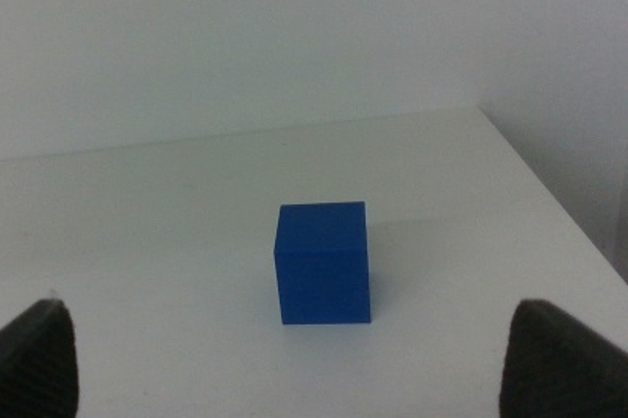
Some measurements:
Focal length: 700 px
**Tell me if the blue cube @ x=322, y=261 would slide into a 3 inches opening without touching the sides. True or false?**
true

**How far off is the blue cube @ x=322, y=261 from whoever took this picture?**
~15 inches

